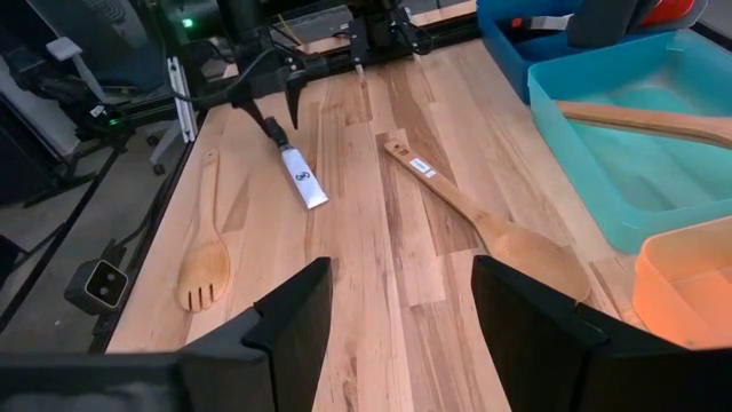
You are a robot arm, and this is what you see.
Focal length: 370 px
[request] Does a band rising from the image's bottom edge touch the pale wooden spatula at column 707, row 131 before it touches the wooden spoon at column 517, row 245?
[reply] no
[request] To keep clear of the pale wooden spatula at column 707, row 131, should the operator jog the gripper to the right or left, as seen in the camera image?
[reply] left
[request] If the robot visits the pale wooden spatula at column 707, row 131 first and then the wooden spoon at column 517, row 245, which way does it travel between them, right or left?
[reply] left
